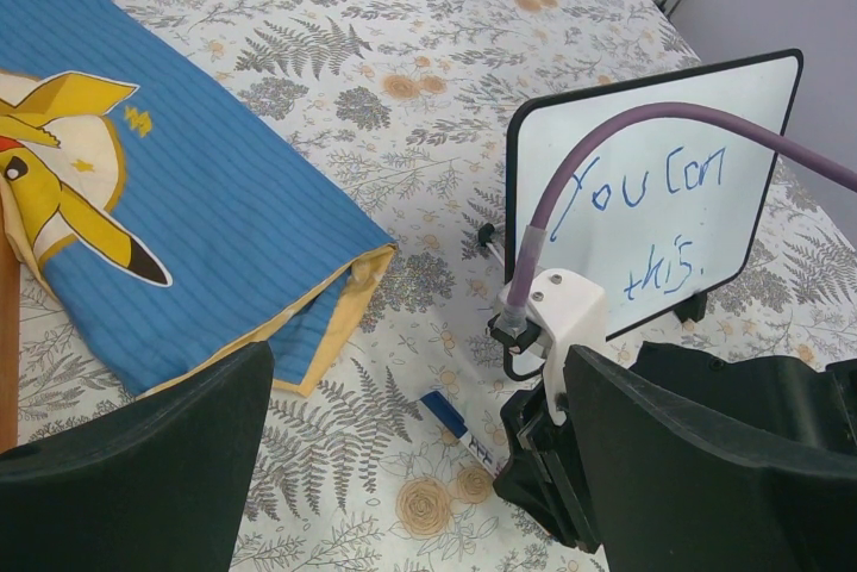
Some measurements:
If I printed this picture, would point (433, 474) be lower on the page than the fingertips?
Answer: Yes.
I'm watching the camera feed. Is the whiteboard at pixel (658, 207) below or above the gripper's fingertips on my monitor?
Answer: The whiteboard at pixel (658, 207) appears above the gripper's fingertips in the camera image.
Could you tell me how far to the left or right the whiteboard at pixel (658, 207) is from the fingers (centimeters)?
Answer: 18.0 centimeters to the right, roughly.
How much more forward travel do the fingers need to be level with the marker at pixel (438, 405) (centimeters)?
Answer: 10.2 centimeters or so.
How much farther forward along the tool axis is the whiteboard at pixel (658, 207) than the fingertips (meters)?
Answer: 0.222 meters along the approach axis.
